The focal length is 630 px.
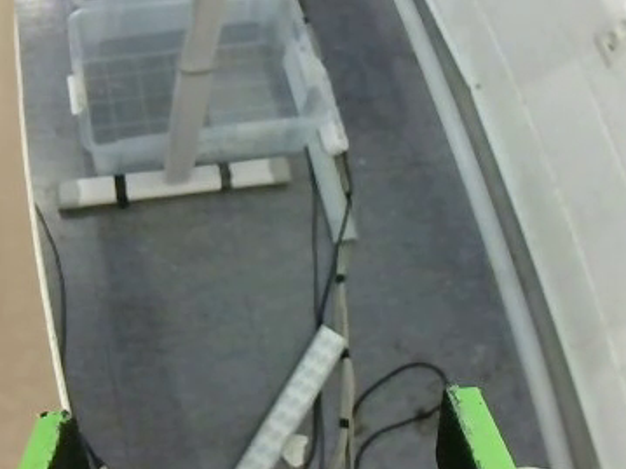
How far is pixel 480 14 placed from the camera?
1.47 meters

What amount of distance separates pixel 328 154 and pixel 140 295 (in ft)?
1.74

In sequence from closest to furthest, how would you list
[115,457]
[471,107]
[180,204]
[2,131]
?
[2,131], [115,457], [180,204], [471,107]

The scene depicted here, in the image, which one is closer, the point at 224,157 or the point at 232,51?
the point at 224,157

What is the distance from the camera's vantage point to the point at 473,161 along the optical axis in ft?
5.03

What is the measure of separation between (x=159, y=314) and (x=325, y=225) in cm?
41.0

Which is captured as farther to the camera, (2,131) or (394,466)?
(394,466)

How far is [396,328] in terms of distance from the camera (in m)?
1.35

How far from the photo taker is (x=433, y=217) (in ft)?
4.83

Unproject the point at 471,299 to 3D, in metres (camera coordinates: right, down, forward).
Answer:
(0.363, 0.146, 1.418)

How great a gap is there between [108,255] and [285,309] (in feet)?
1.25

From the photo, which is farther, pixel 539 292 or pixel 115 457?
pixel 539 292

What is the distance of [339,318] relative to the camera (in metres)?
1.32

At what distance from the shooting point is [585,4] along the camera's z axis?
1136 mm

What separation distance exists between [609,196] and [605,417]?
47.7 centimetres

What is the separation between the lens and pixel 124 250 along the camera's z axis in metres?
1.26

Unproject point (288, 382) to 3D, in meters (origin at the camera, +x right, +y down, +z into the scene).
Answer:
(-0.048, 0.296, 1.249)

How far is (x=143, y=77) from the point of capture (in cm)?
142.4

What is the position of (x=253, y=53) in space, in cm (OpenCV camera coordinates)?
(-14.5, -45.1, 153.2)

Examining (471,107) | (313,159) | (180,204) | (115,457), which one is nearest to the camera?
(115,457)

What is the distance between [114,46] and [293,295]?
2.348 feet

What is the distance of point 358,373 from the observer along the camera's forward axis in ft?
4.23

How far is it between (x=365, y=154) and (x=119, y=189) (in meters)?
0.57
